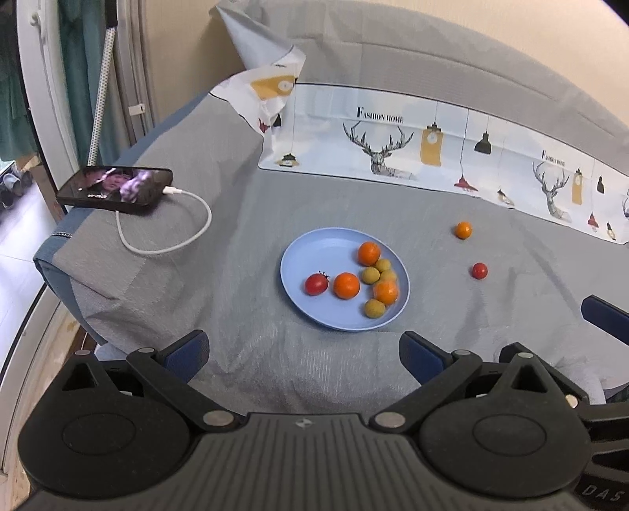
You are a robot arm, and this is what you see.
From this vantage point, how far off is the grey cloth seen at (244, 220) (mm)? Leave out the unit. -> 514
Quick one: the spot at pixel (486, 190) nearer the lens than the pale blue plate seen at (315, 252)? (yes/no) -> No
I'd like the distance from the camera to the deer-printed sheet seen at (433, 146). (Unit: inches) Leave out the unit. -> 27.7
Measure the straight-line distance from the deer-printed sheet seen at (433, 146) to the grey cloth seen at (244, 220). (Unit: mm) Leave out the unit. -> 551
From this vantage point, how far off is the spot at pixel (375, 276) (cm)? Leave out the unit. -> 43.3
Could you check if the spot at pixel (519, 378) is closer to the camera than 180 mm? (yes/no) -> Yes
